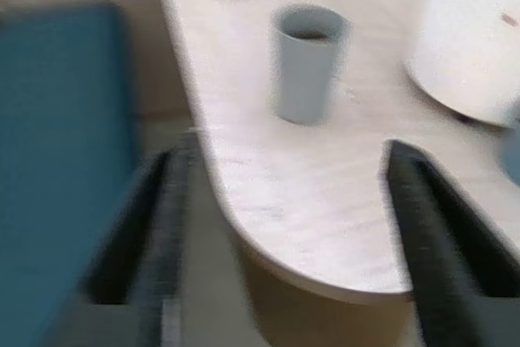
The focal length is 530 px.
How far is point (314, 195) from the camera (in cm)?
52.9
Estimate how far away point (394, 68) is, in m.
0.698
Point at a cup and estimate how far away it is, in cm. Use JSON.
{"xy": [307, 65], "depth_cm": 54.4}
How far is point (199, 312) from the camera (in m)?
1.225
